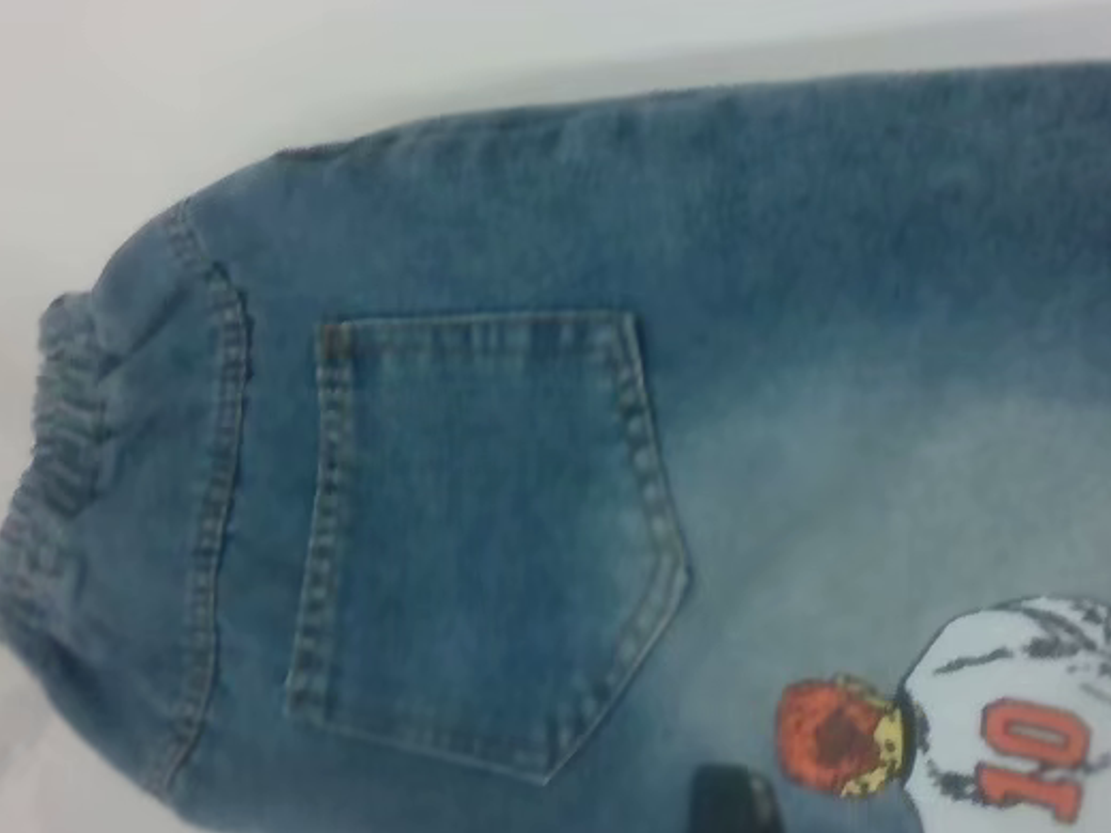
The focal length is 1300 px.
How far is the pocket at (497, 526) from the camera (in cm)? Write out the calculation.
Physical size: about 12.4 cm
Edges: (475, 768), (518, 311)
Size in the image = sqrt((518 - 475)^2 + (768 - 311)^2) = 459 px
Distance from the camera = focal length * physical size / size in the image = 1300 * 12.4 / 459 = 35.1 cm
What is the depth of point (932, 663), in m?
0.278
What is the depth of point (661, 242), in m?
0.325
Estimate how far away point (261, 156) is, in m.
0.426
